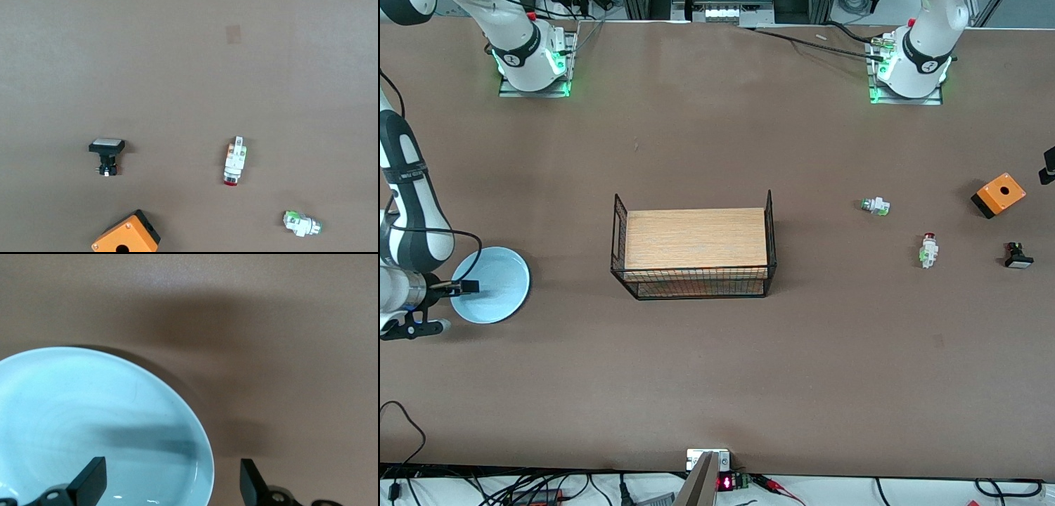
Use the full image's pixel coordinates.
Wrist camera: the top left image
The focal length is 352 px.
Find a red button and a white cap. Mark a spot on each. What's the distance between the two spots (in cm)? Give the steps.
Red button: pixel (234, 161), depth ≈ 57.9 cm
White cap: pixel (106, 154), depth ≈ 57.5 cm
Offset across the image ≈ 21.1 cm
Depth offset = 57.9 - 57.5 = 0.4 cm
Total distance = sqrt(offset across the image^2 + depth offset^2) = sqrt(21.1^2 + 0.4^2) = 21.1 cm
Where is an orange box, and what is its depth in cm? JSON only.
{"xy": [124, 245], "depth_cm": 56.9}
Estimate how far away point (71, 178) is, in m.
0.61
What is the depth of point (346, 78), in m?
0.60
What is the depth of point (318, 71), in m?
0.59
